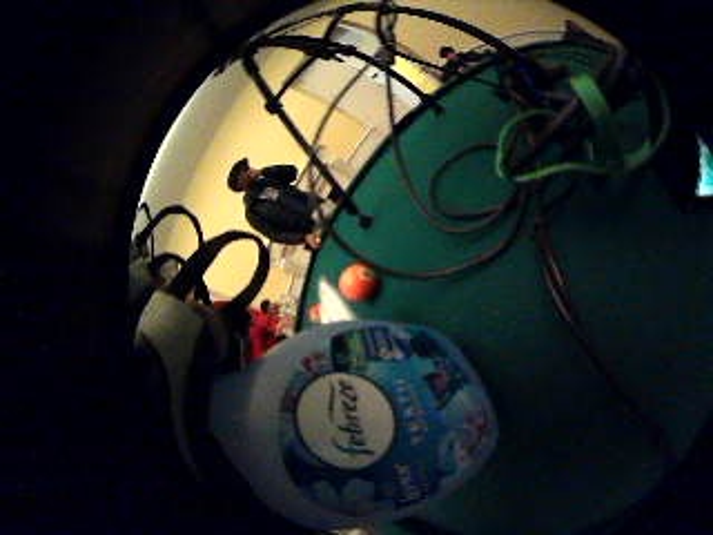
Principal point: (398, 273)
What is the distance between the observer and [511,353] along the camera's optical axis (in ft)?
0.330

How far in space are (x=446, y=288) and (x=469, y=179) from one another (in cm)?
14.7

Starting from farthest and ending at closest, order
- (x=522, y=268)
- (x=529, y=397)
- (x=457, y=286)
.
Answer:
(x=457, y=286) → (x=522, y=268) → (x=529, y=397)

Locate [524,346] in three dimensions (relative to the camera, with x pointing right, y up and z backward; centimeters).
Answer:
(8.9, -5.2, -9.4)

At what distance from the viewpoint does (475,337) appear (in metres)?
0.128

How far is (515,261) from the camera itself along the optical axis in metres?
0.119

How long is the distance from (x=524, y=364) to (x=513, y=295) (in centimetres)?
5.3

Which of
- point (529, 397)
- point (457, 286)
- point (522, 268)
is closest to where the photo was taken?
point (529, 397)

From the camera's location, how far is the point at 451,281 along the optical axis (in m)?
0.167

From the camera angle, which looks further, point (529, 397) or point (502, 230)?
point (502, 230)

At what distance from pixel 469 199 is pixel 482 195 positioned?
0.018m

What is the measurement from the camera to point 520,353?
0.095m

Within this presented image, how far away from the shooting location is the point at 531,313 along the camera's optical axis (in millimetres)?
99

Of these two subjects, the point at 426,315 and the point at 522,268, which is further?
the point at 426,315

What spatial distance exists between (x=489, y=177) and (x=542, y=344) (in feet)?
0.602

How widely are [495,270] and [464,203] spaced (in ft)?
0.319

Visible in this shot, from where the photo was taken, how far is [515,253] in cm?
12.1

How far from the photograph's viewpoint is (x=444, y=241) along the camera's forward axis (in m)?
0.193

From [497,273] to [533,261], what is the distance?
0.032 m

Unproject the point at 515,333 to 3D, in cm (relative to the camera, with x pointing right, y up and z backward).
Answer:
(8.6, -4.4, -10.3)

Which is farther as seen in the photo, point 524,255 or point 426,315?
point 426,315

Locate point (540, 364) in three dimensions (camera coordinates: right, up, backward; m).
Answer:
(0.095, -0.062, -0.081)

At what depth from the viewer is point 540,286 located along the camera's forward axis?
9.9 cm
